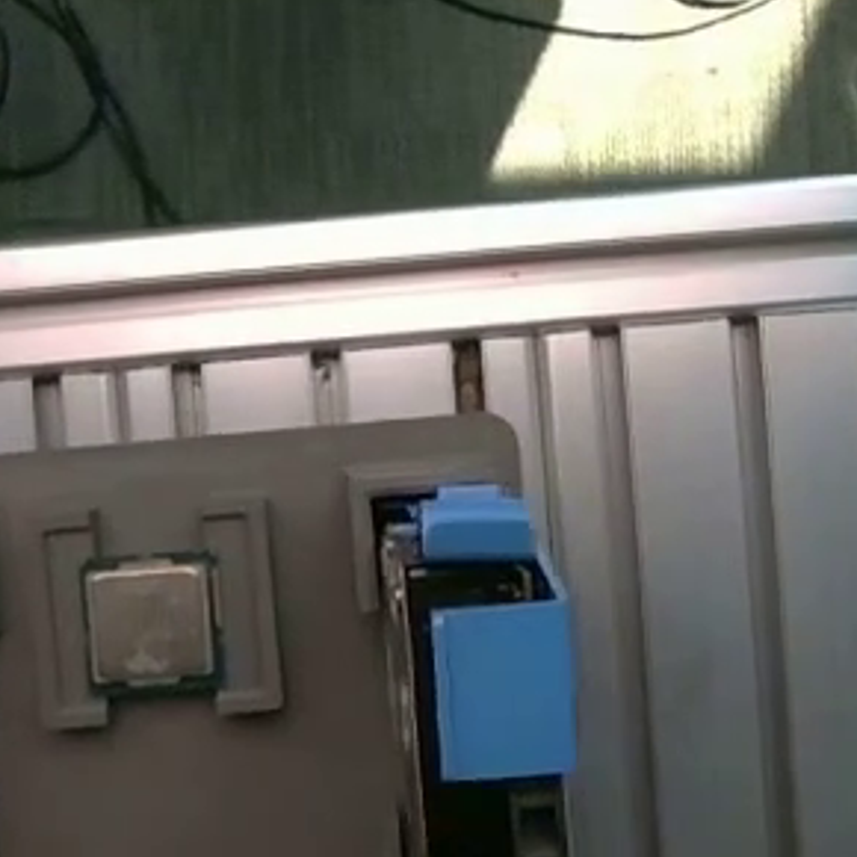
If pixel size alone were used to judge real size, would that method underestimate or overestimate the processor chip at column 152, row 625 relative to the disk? underestimate
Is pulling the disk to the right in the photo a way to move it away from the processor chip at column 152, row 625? yes
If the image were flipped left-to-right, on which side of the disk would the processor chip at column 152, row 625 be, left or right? right
